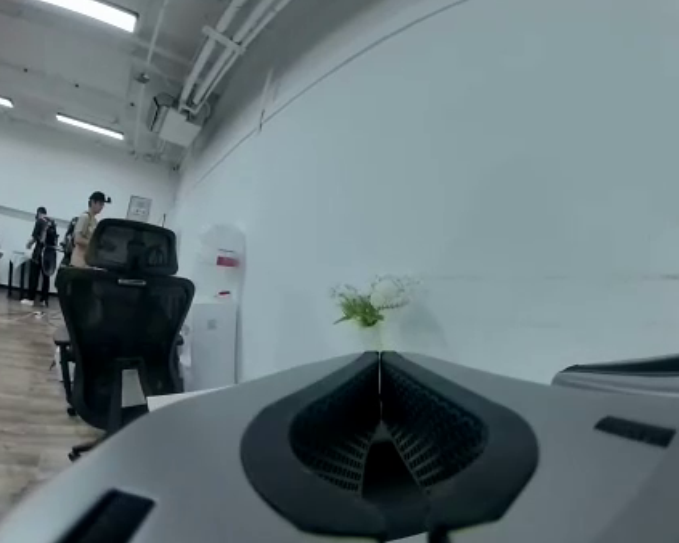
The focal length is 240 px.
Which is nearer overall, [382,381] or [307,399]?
[307,399]

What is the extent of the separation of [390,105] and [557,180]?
63.0 centimetres

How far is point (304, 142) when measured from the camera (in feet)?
3.699

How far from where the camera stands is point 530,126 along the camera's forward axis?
41.2cm

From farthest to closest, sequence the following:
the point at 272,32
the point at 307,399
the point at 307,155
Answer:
the point at 272,32 > the point at 307,155 > the point at 307,399

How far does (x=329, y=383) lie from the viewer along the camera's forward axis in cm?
8.9

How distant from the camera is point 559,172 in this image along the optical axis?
0.373 meters

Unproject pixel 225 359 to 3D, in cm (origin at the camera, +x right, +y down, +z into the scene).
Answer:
(-70.4, 54.3, 144.9)

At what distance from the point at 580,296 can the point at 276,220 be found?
4.058 feet

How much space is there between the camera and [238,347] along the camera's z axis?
4.881 feet

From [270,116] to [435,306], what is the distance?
1.651m

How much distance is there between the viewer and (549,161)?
1.270 feet

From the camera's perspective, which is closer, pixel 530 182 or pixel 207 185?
pixel 530 182

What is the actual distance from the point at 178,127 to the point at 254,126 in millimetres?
2080

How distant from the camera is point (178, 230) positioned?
3630 mm

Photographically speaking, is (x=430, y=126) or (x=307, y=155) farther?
(x=307, y=155)

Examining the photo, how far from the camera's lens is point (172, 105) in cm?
241.6

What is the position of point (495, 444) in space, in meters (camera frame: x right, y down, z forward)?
(0.036, 0.044, 0.047)

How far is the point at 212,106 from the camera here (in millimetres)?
2964

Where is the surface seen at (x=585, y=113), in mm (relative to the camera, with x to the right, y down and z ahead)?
(558, -354, 310)

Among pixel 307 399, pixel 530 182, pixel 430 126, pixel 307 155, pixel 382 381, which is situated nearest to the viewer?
pixel 307 399

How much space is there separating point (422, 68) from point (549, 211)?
26.52 inches

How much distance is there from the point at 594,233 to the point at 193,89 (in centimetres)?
342.2
